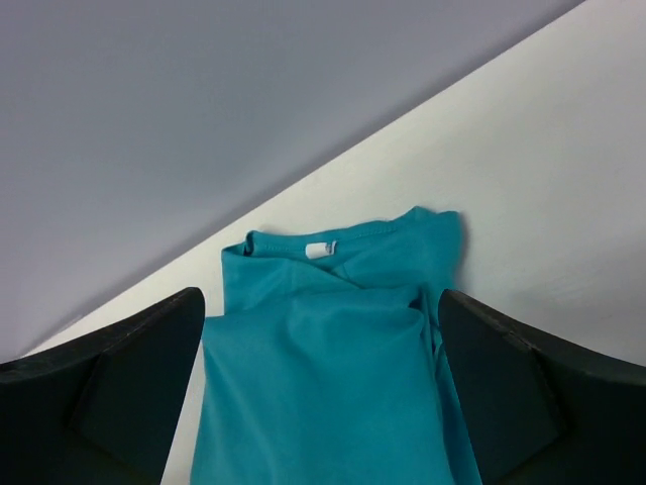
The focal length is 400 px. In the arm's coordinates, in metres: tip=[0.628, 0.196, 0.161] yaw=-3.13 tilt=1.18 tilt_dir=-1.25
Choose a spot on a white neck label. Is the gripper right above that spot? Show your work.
White neck label: at (319, 251)
Where the gripper would land: (445, 306)
Error right in the image ≈ -0.093 m
Error up in the image ≈ 0.045 m
Image right, in the arm's axes = (cos(yaw), sin(yaw)) = (cos(-3.13), sin(-3.13)) = (-1.000, -0.012)
Image up, in the arm's axes = (-sin(yaw), cos(yaw)) = (0.012, -1.000)
Move = error right · image right + error up · image up = -0.093 · (-1.000, -0.012) + 0.045 · (0.012, -1.000) = (0.094, -0.044) m
Target = tip + move = (0.628, 0.196) + (0.094, -0.044) = (0.722, 0.152) m
Distance to move = √(0.094² + (-0.044)²) = 0.104 m
Lined up (within 0.02 m)? 0.104 ≥ 0.02, so no
